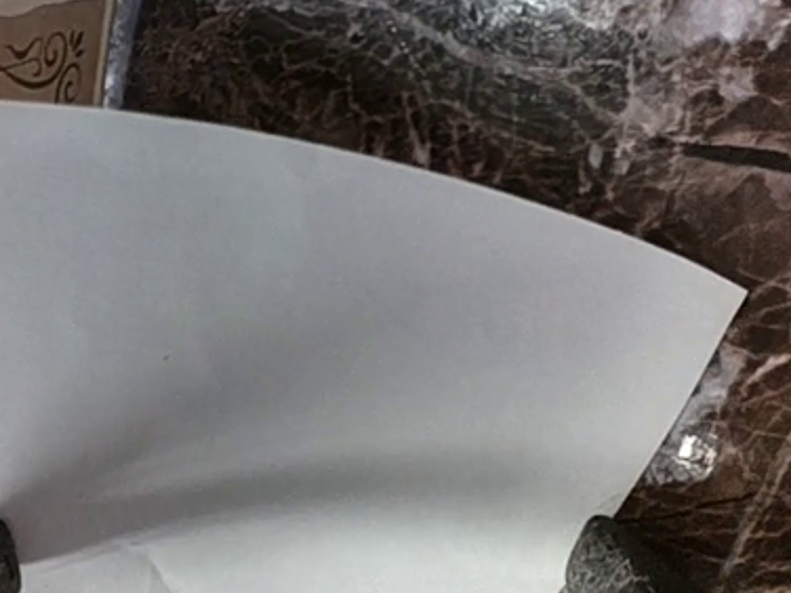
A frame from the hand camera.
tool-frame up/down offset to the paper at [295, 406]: up 0.021 m
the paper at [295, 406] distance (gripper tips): 0.024 m
